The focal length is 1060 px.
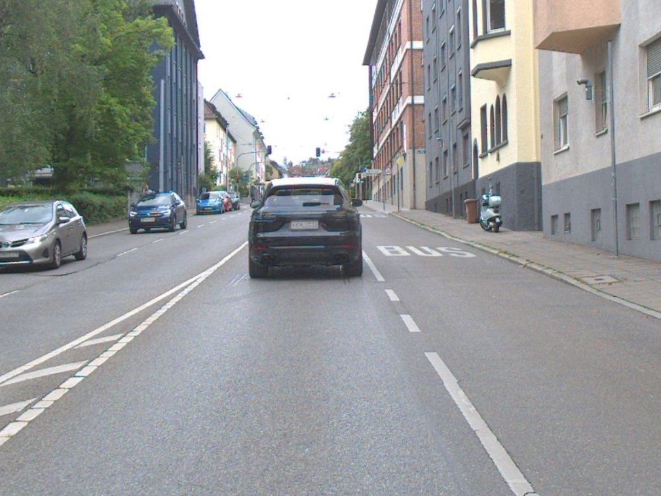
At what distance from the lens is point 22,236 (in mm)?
23132

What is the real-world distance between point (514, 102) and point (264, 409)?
27.9 meters

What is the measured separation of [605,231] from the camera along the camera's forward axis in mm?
23299

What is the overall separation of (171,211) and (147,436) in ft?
114

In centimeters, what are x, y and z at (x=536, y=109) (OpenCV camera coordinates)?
(661, -423, 3372)

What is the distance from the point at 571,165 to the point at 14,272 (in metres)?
13.5

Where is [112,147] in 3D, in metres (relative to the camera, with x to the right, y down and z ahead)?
(-10.99, -4.82, 53.34)

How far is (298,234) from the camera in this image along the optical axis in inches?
675

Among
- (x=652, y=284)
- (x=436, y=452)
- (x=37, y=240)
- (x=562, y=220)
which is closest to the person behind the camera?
(x=436, y=452)

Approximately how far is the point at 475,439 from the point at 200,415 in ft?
6.65

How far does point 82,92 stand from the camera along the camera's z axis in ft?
143

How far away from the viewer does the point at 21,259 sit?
2316 centimetres

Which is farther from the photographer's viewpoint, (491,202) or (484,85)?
(484,85)

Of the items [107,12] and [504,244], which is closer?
[504,244]

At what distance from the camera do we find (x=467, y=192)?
149 feet

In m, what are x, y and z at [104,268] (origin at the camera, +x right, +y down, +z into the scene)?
(-4.84, 0.42, 22.85)

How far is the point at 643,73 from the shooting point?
66.9 ft

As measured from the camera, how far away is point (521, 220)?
33772 millimetres

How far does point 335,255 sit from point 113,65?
1510 inches

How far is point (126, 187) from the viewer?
5974cm

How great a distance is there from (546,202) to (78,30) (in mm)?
22658

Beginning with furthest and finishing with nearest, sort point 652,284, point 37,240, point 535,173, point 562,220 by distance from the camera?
point 535,173, point 562,220, point 37,240, point 652,284

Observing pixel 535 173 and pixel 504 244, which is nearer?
pixel 504 244
